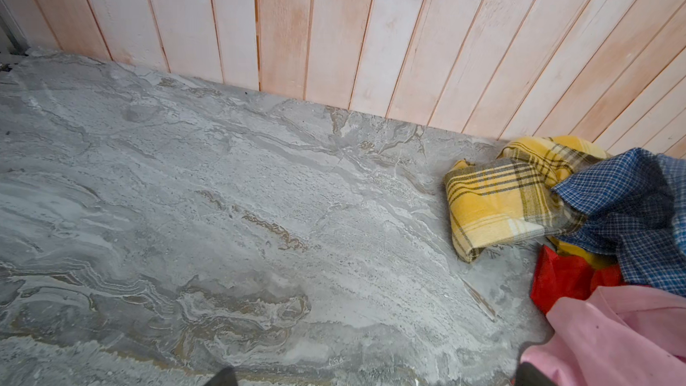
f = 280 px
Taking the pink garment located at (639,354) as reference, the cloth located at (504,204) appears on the left side in the photo.
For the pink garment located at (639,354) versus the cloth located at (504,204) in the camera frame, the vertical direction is down.
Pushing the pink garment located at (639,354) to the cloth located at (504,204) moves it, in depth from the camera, farther
